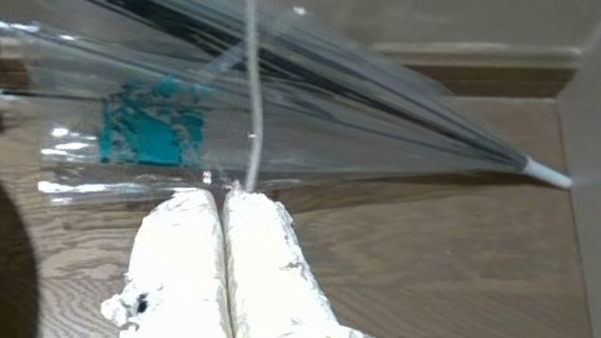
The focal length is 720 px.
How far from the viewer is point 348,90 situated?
713 millimetres

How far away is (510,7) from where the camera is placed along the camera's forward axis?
788mm

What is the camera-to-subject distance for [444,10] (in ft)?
2.570

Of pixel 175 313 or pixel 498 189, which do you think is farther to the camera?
pixel 498 189

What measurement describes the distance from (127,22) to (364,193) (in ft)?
1.081

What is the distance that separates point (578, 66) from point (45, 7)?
0.572 m

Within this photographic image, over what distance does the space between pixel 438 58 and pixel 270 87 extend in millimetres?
242

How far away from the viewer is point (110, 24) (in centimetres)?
64.5

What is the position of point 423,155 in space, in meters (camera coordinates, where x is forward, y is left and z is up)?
(0.786, -0.122, 0.012)

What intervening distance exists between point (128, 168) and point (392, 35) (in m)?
0.315

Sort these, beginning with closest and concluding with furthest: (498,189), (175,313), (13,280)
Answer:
(175,313), (13,280), (498,189)

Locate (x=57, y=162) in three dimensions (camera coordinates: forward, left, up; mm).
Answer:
(723, 252, 8)

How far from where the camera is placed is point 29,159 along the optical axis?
0.789 meters

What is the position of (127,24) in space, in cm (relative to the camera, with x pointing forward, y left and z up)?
(64.3, 15.5, 12.9)

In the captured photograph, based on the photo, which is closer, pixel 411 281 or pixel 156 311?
pixel 156 311

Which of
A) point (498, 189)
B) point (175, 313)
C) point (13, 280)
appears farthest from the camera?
point (498, 189)

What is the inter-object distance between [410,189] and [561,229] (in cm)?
16.4

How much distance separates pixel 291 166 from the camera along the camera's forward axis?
736mm

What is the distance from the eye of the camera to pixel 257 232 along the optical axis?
10.2 cm

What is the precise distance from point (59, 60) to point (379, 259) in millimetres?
393

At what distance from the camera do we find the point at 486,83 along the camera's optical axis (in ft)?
2.894

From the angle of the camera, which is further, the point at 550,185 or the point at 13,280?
the point at 550,185

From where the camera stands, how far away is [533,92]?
90.1 cm
